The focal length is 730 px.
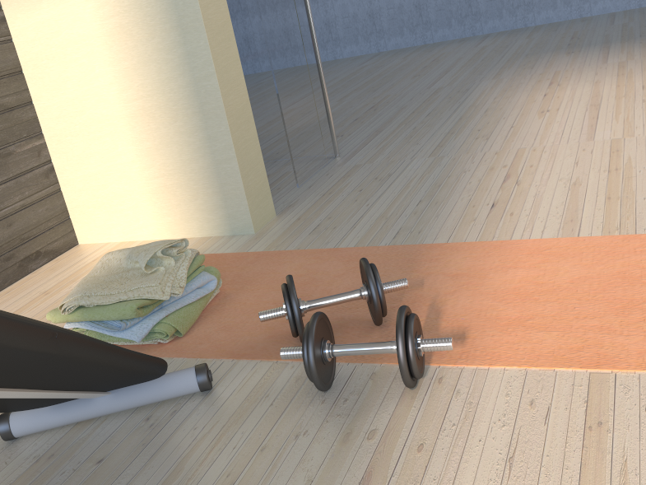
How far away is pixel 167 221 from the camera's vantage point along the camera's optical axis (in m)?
2.92

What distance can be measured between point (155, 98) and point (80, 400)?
137 cm

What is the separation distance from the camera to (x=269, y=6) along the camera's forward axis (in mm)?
3043

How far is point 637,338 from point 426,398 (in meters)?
0.47

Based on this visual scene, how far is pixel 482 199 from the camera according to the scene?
263cm

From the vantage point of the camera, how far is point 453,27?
7.35 meters

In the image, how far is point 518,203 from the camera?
2519 millimetres

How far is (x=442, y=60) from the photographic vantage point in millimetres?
6148

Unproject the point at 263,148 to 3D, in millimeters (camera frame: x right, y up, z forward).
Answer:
(-312, 494, 3821)

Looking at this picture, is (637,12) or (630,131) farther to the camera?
(637,12)

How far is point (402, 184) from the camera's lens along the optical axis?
3016mm

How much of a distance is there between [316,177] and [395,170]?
383 millimetres

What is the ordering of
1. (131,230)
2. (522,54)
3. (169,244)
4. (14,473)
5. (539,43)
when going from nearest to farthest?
(14,473)
(169,244)
(131,230)
(522,54)
(539,43)

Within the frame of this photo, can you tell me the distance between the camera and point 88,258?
292cm

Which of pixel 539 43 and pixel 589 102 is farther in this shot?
pixel 539 43

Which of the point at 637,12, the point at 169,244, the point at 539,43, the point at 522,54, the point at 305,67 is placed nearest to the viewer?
the point at 169,244

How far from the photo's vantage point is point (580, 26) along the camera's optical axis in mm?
6338

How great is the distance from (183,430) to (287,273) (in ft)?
2.69

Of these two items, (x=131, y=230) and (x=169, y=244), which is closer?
(x=169, y=244)

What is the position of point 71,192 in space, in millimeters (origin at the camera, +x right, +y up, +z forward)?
(-1066, 212, 3044)

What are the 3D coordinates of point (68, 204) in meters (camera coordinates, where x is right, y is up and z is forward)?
(-1.09, 0.16, 3.08)

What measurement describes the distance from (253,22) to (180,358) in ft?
7.06

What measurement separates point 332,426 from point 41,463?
0.65 metres
